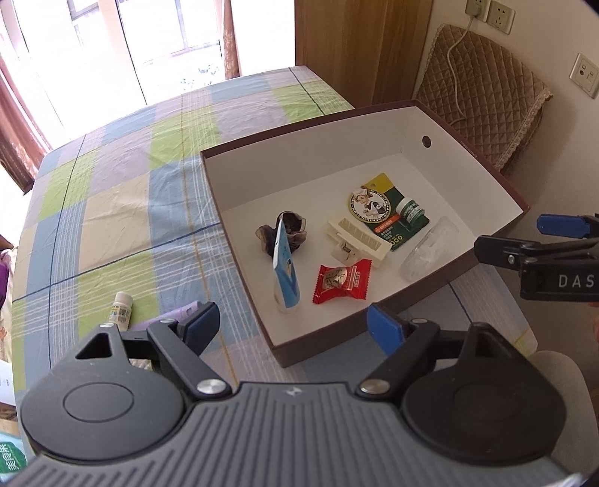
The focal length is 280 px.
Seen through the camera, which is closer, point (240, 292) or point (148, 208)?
point (240, 292)

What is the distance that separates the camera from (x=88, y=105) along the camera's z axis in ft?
4.47

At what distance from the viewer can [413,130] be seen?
0.42 meters

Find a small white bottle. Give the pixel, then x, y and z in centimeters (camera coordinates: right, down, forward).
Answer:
[122, 306], at (-22.2, 8.7, 30.4)

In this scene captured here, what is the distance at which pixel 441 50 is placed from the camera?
0.63 meters

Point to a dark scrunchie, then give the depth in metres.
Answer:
[295, 233], 0.331 metres

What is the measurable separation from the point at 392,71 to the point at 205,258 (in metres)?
0.90

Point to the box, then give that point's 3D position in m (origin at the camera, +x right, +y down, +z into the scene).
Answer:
(498, 180), at (0.271, -0.079, 0.293)

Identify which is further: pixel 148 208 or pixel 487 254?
pixel 148 208

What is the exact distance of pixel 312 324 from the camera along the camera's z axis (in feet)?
1.04

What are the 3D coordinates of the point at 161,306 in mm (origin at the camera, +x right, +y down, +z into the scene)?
(-174, 88, 331)

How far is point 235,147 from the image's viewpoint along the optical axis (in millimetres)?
330

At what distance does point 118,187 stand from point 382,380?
1.787 ft

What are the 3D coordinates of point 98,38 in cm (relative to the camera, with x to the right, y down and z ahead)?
(-117.1, -120.8, 101.9)

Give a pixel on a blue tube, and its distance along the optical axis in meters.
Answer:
(285, 270), 0.246 meters

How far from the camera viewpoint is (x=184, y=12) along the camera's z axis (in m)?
2.07

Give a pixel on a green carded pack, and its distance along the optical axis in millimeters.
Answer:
(385,209), 405 millimeters

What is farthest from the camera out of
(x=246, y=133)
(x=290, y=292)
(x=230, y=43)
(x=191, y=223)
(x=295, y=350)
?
(x=230, y=43)

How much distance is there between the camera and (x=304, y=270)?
356 mm

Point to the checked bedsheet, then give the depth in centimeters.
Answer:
(131,180), 45.9 centimeters

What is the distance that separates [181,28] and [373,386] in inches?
133.48

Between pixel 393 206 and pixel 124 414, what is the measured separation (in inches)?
16.51

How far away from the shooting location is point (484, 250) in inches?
6.17
